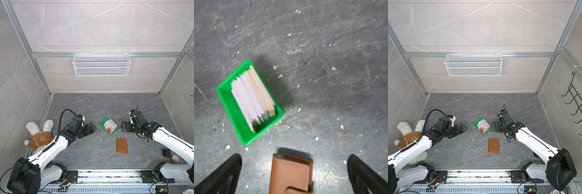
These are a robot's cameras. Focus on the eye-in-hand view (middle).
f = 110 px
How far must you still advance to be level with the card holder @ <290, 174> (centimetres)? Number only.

5.5

